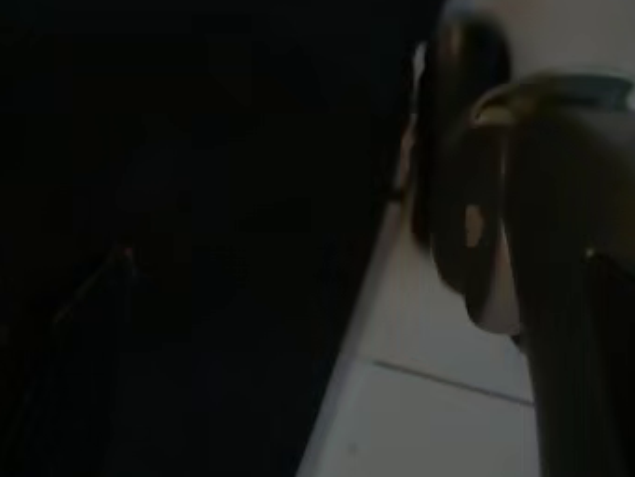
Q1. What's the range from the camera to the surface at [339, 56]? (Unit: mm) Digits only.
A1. 567

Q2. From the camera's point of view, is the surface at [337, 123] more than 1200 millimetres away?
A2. no

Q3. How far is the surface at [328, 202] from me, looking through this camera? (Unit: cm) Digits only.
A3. 60.0

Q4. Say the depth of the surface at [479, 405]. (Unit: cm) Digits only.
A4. 64.7

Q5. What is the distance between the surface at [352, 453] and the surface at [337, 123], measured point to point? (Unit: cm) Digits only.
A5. 28.8

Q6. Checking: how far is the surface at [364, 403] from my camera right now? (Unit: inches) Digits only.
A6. 25.6

